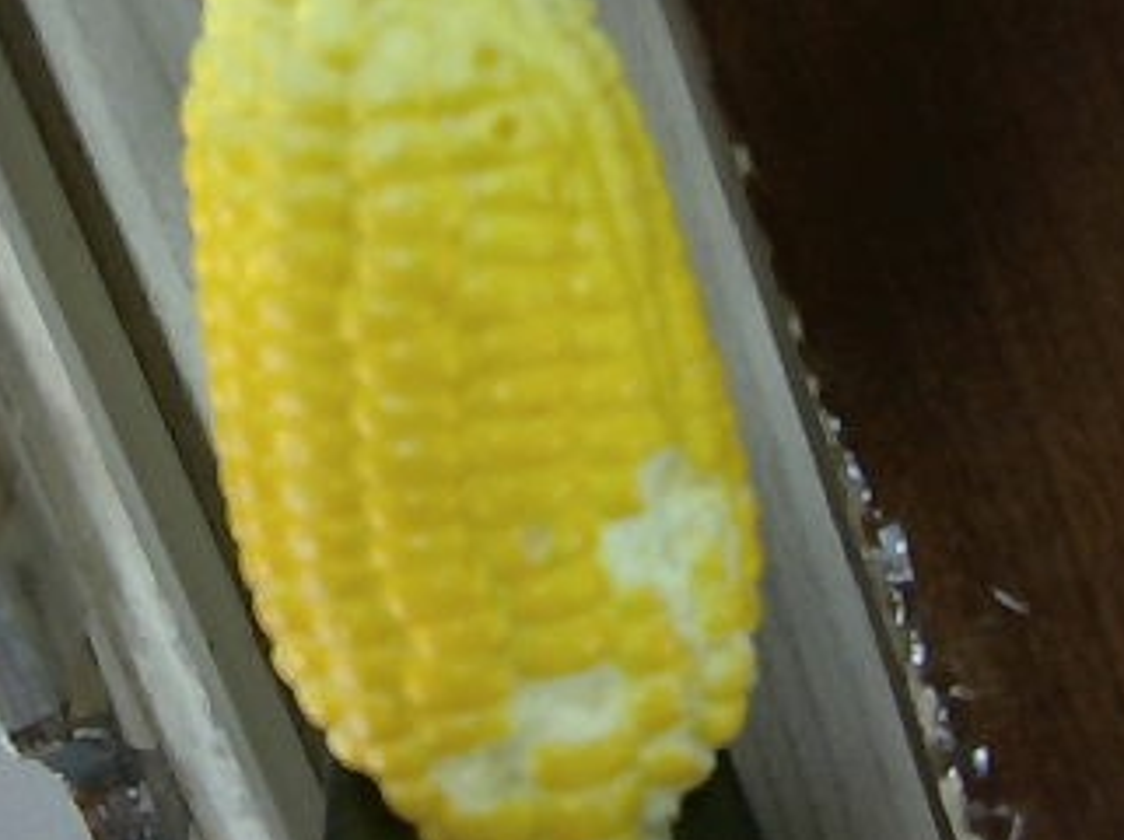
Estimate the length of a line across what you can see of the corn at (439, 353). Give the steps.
Physical span ~ 4.1 cm
Edge pixels: (213, 410), (696, 289)
Apparent span = sqrt((696 - 213)**2 + (410 - 289)**2) = 498 px
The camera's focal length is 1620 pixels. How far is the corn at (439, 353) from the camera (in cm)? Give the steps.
Distance = focal length * physical span / apparent span = 1620 * 4.1 / 498 = 13.3 cm
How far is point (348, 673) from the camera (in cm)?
12.7
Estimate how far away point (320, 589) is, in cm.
12.8
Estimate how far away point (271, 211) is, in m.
0.128
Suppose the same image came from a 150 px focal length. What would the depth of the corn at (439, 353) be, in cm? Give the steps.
Distance = focal length * physical span / apparent span = 150 * 4.1 / 498 = 1.2 cm
